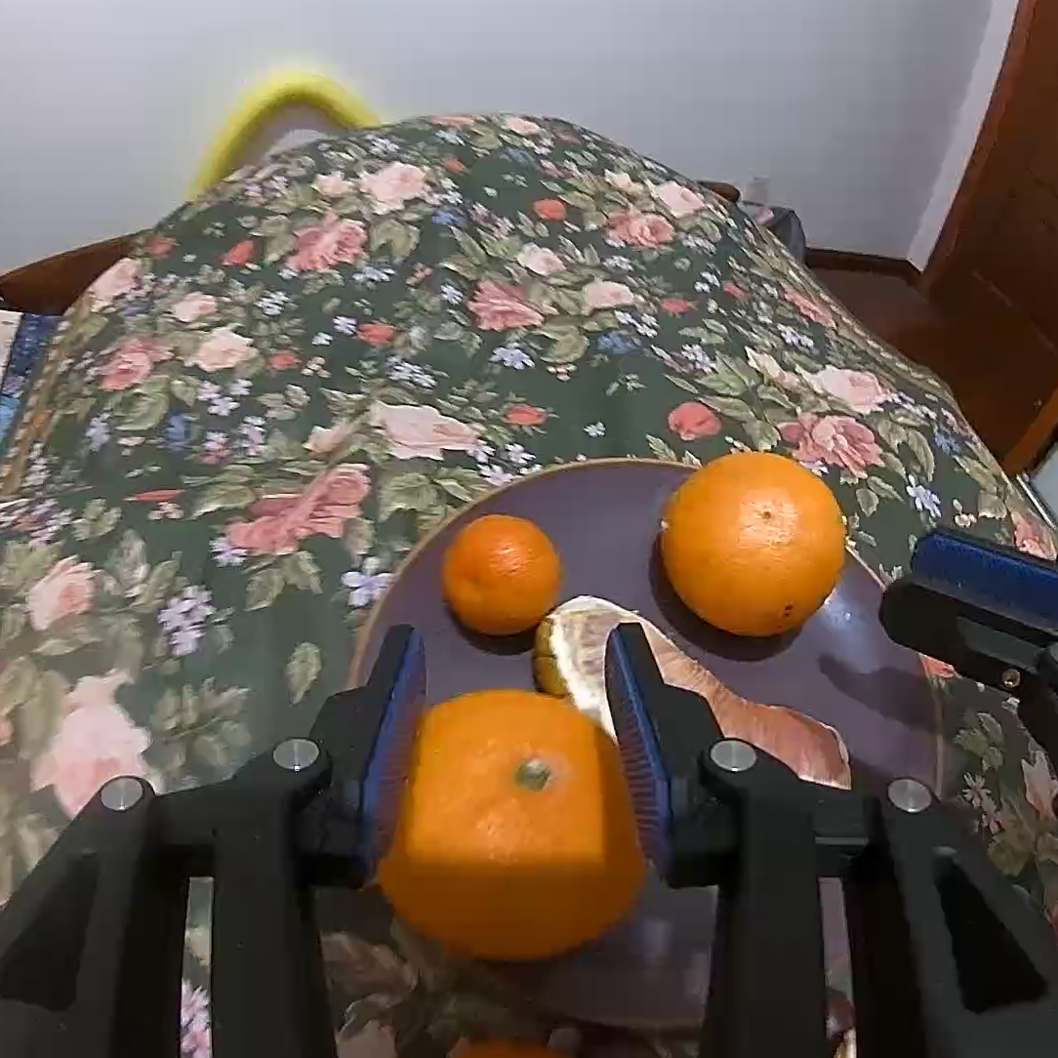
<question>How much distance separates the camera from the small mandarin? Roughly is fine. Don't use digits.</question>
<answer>Seven inches.</answer>
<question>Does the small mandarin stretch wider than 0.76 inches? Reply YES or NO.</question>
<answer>YES.</answer>
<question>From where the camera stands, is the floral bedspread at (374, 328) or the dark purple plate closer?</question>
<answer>The dark purple plate.</answer>
